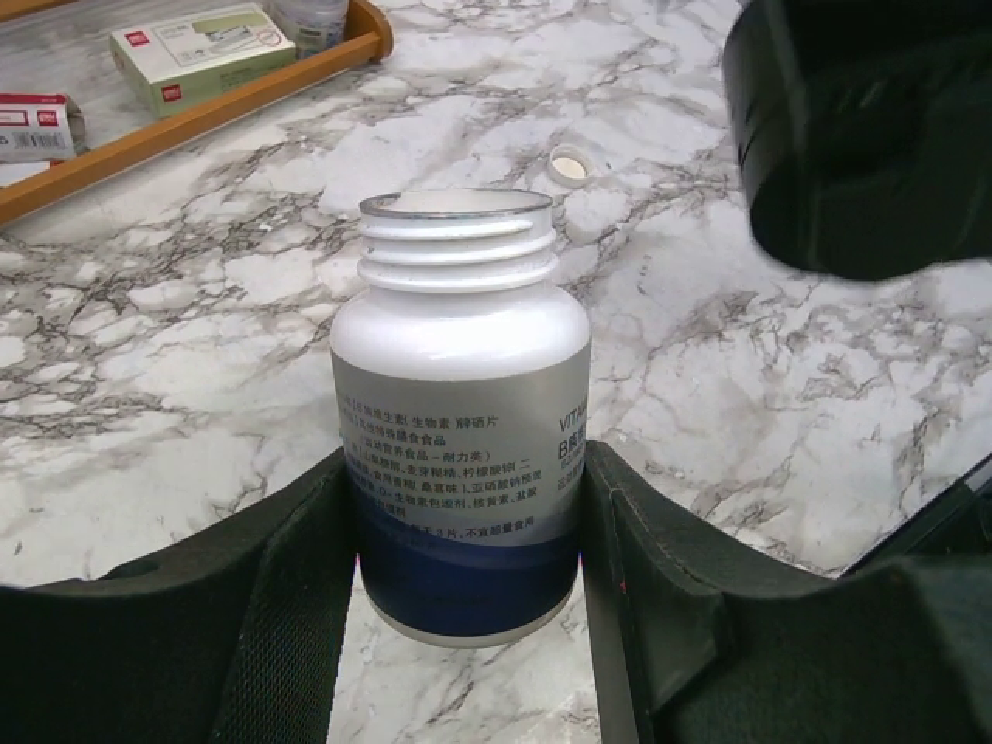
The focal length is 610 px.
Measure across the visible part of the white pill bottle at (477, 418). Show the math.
Real size ≈ 4.6 cm
Edge pixels: (341, 418), (585, 418)
Size in pixels = 585 − 341 = 244 px
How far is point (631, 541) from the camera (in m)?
0.091
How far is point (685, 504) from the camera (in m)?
0.405
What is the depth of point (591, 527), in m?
0.124
